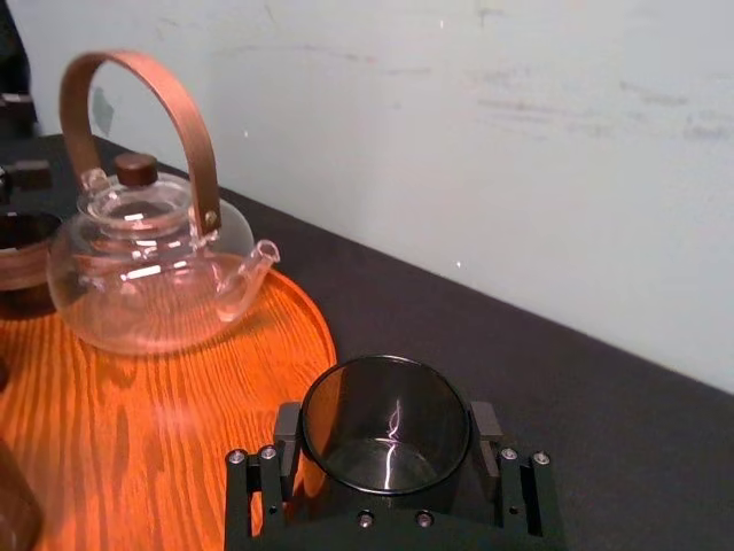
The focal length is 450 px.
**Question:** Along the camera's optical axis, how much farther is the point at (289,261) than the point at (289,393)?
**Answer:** 15.2 cm

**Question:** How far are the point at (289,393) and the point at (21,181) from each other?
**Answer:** 22.5 cm

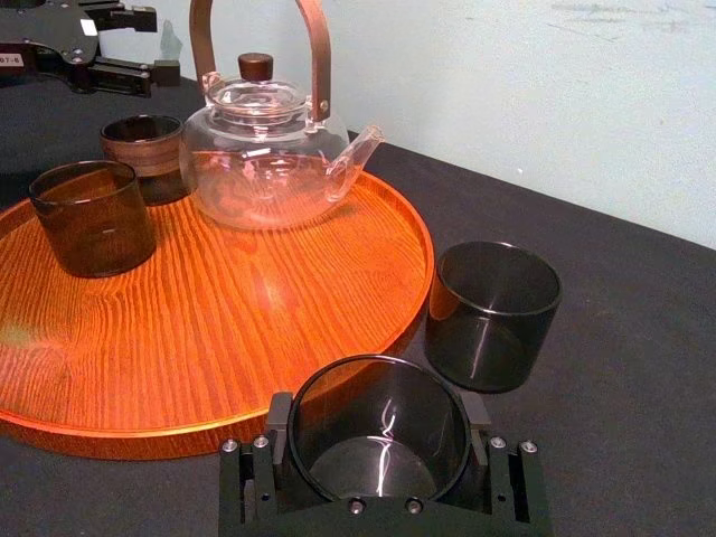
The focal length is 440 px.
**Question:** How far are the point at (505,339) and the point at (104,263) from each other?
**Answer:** 26.2 cm

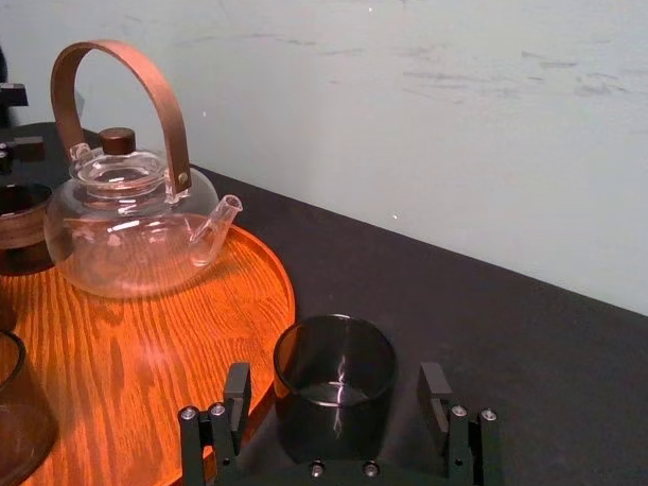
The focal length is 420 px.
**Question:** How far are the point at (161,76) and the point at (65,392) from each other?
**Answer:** 21.6 cm

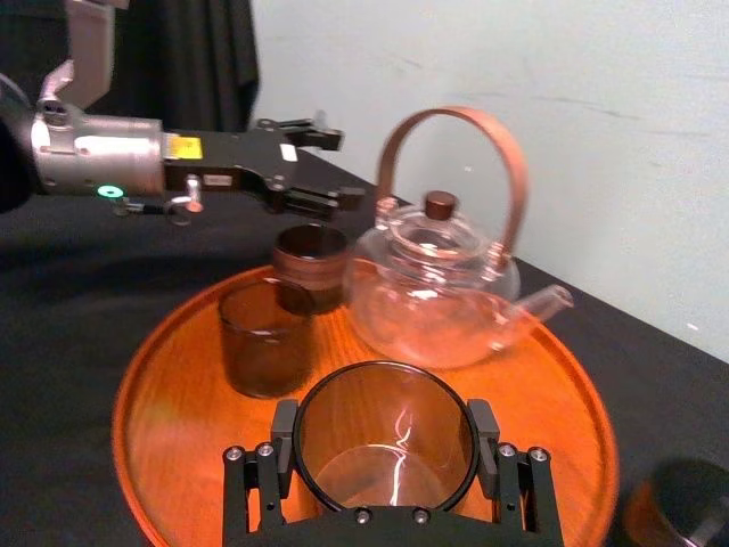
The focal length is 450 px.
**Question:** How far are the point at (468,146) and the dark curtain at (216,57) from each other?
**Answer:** 61.0 cm

